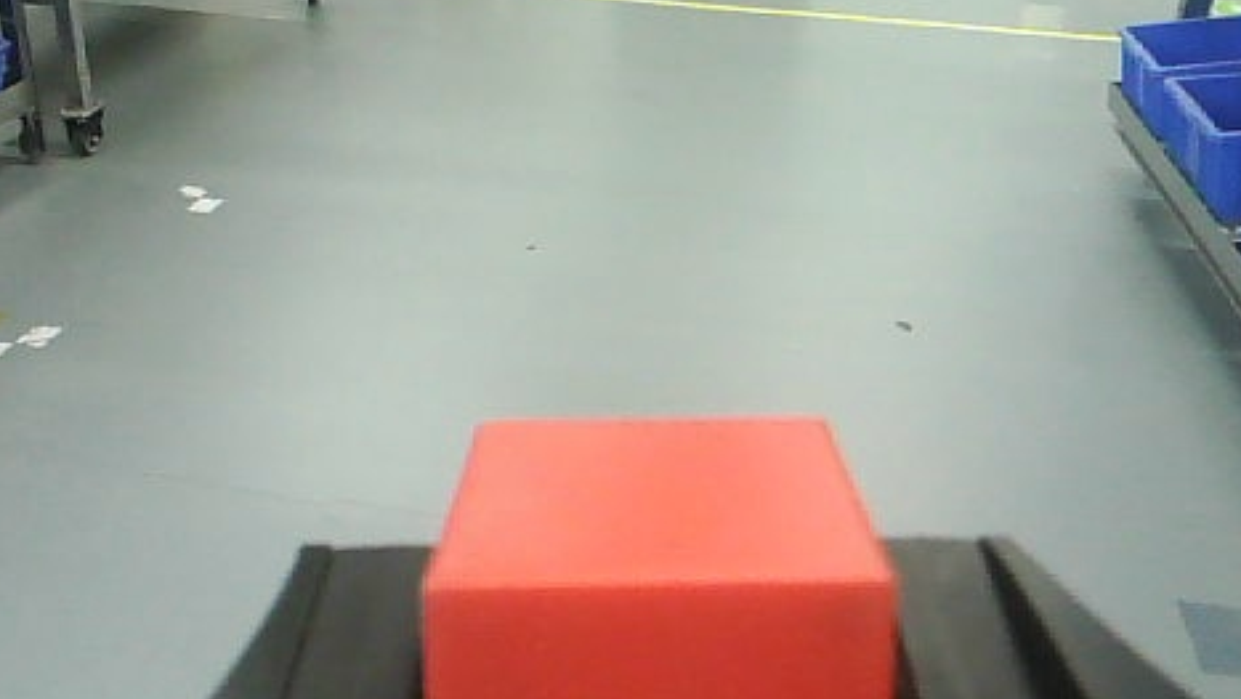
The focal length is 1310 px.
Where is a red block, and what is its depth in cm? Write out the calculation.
Location: (663, 596)
Edges: (426, 688), (891, 688)
Apparent size = 891 - 426 = 465 px
Real size ≈ 3.2 cm
Distance = focal length · real size / apparent size = 1310 · 3.2 / 465 = 9.0 cm
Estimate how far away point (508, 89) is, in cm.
338.2
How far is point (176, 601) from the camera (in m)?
1.562
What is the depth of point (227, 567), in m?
1.625
